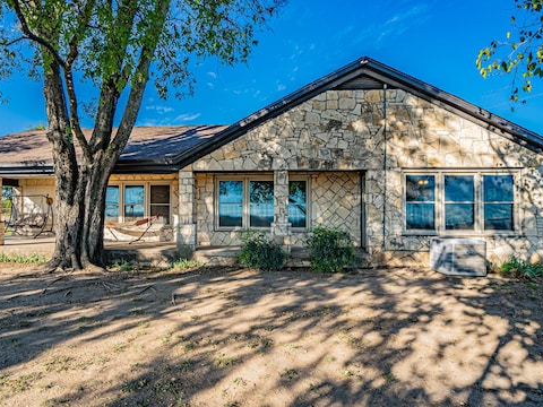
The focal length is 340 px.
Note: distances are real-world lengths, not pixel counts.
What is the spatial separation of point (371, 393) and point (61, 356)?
10.5ft

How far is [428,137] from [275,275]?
514 cm

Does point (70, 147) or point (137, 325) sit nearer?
point (137, 325)

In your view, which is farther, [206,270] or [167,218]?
[167,218]

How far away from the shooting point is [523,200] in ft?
28.9

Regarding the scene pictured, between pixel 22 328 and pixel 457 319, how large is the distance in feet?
20.0

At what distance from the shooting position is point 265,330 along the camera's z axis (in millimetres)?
4502

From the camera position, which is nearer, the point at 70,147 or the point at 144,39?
the point at 144,39

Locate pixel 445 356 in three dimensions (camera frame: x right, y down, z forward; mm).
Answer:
(1902, 1693, 3922)

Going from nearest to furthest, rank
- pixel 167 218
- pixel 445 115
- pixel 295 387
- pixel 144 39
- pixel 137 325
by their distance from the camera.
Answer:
1. pixel 295 387
2. pixel 137 325
3. pixel 144 39
4. pixel 445 115
5. pixel 167 218

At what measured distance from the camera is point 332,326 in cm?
473

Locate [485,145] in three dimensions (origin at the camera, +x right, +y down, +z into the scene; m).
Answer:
(5.21, -1.42, 8.76)

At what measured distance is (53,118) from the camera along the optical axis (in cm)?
768

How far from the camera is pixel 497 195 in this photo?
895cm

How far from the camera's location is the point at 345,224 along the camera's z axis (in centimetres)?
1032

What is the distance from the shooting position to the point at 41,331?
426 centimetres

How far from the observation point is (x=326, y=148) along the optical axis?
8.90m

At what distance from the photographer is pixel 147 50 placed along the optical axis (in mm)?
7506

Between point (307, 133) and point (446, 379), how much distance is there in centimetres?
656

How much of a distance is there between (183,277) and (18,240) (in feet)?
25.2

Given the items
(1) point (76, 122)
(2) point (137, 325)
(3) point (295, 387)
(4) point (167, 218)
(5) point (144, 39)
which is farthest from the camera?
(4) point (167, 218)

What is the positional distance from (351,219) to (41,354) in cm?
841

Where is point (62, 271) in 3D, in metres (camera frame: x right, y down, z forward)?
(-4.88, 1.60, 7.62)
